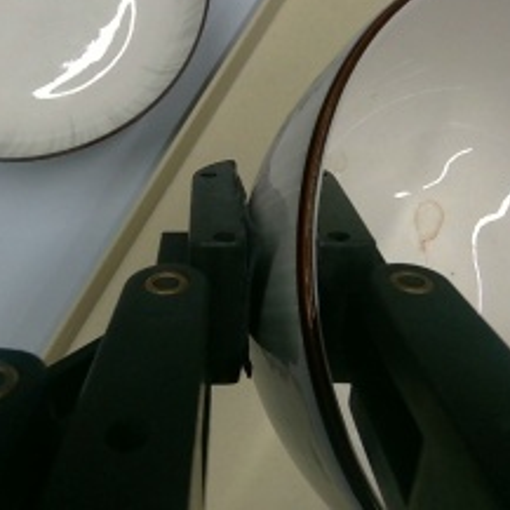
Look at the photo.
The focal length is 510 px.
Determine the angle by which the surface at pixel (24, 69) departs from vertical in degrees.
87 deg
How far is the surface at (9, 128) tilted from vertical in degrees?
61 deg
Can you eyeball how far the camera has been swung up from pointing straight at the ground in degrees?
8 deg
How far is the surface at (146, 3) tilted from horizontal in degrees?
20 deg
